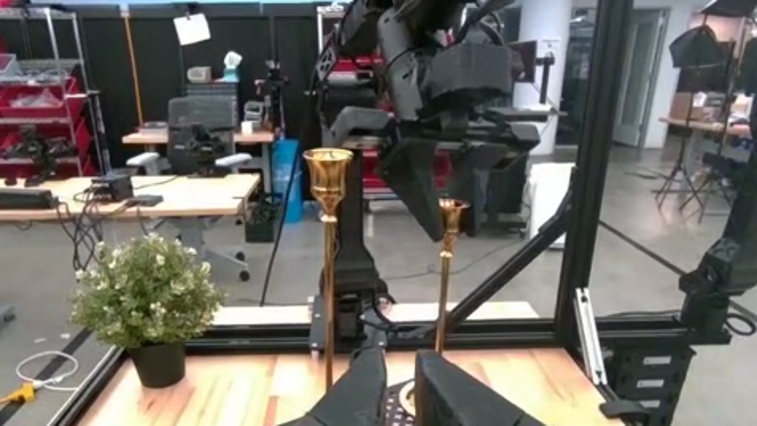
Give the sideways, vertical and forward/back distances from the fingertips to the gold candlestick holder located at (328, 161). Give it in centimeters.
2.8 left, 2.0 up and 23.6 forward

